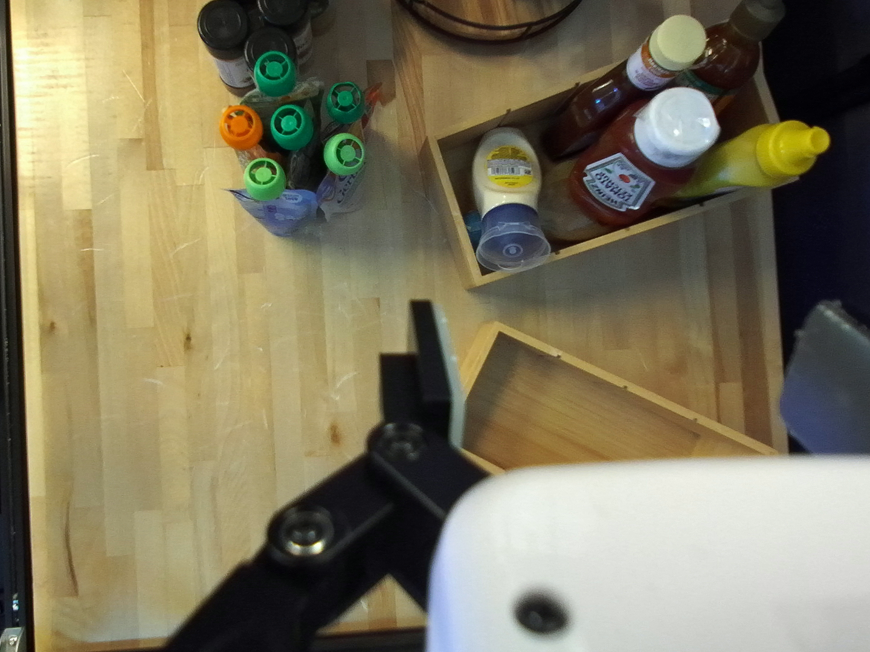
<question>Which direction must the black-lidded jar @ x=224, y=26 be moved, horizontally, to be centred in the photograph?</question>
<answer>Right</answer>
<question>Compared with the yellow squeeze bottle @ x=759, y=159, is the black-lidded jar @ x=224, y=26 on the right or the left in the picture?</question>
<answer>Left</answer>
<question>Tell me if the red bottle @ x=631, y=171 is up or down from the black-lidded jar @ x=224, y=26 in this photo.</question>
<answer>Down</answer>
<question>Starting from the black-lidded jar @ x=224, y=26, which way in the image do you go to reach the yellow squeeze bottle @ x=759, y=159: up or down?</question>
<answer>Down</answer>
<question>Which direction must the red bottle @ x=631, y=171 be moved, horizontally, to be centred in the photograph?</question>
<answer>Left</answer>
<question>I need to know whether the red bottle @ x=631, y=171 is too wide for fingers that open to 0.1m. Is it? (Y/N)</question>
<answer>N</answer>
